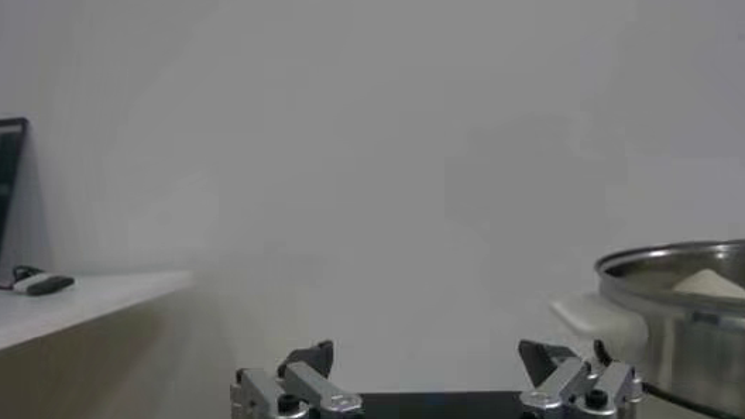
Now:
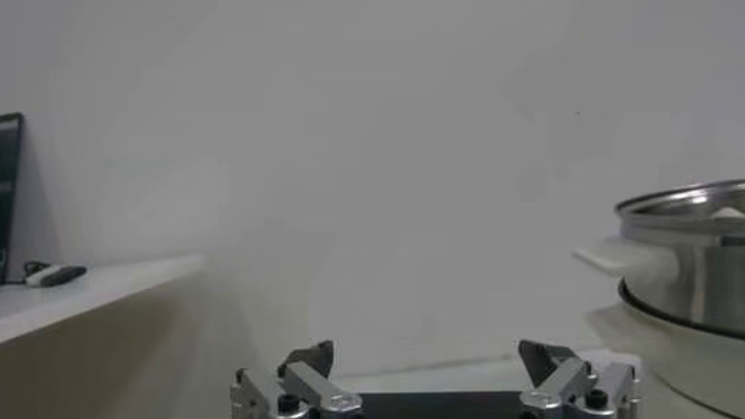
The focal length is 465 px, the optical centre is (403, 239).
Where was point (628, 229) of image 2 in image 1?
[605, 288]
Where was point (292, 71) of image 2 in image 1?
[295, 97]
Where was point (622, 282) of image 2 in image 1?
[597, 340]
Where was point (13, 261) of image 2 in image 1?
[3, 264]
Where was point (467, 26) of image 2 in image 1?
[469, 67]
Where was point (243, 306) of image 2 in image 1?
[229, 324]
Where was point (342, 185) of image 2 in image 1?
[335, 212]
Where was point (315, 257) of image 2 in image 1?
[304, 281]
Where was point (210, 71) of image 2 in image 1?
[215, 91]
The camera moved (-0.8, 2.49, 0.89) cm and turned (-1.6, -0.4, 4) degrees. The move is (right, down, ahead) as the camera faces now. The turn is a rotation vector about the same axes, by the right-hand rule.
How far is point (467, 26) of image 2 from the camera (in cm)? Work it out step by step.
Same point in image 1: (469, 67)
Lens distortion: small
Without the rotation = (469, 67) rotated by (1.6, 0.4, -4) degrees = (460, 48)
Parallax in y = 48 - 26 = 22 px
Pixels from centre = 48 - 239 = -191 px
Depth = (focal length * move down - pixels from centre * move ahead) / parallax = (465 * 2.49 - (-191) * 0.89) / 22 = (1157.85 - (-169.99)) / 22 = 1327.84 / 22 = 60.4 cm
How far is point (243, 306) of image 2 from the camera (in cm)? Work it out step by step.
Same point in image 1: (229, 324)
Lens distortion: small
Without the rotation = (229, 324) rotated by (1.6, 0.4, -4) degrees = (239, 322)
Parallax in y = 322 - 306 = 16 px
Pixels from centre = 322 - 239 = 83 px
Depth = (focal length * move down - pixels from centre * move ahead) / parallax = (465 * 2.49 - 83 * 0.89) / 16 = (1157.85 - 73.87) / 16 = 1083.98 / 16 = 67.7 cm
